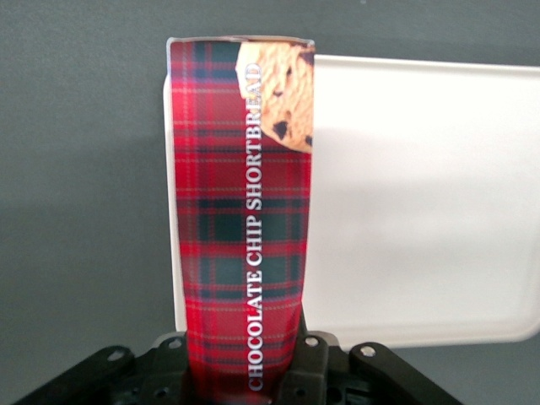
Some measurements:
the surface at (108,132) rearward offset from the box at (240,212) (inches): 6.9
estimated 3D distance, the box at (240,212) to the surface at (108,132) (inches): 8.8
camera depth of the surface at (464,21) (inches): 10.8
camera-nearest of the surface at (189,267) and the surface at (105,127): surface at (189,267)
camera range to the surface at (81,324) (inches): 12.0
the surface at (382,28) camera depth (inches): 10.6
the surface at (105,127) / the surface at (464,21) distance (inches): 12.3
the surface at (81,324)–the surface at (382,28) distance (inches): 14.8
